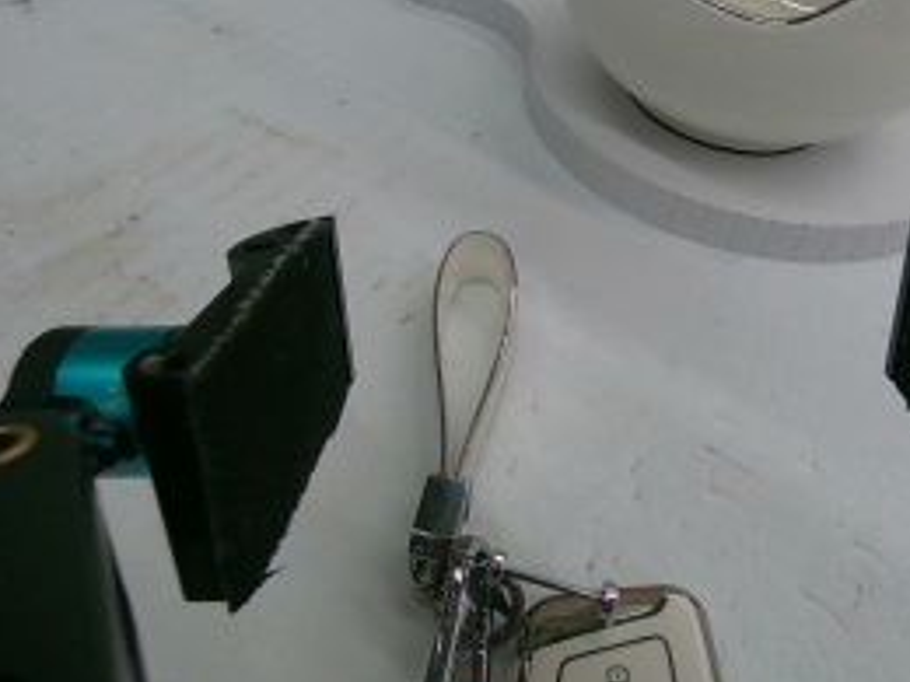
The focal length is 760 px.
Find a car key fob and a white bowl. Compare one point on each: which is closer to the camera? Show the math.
Car key fob: at (617, 666), depth ≈ 12.7 cm
White bowl: at (841, 15), depth ≈ 18.6 cm
Comparison: 12.7 < 18.6
Answer: car key fob
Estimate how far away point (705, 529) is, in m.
0.166
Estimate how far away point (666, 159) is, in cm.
24.0
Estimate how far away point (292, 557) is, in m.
0.148
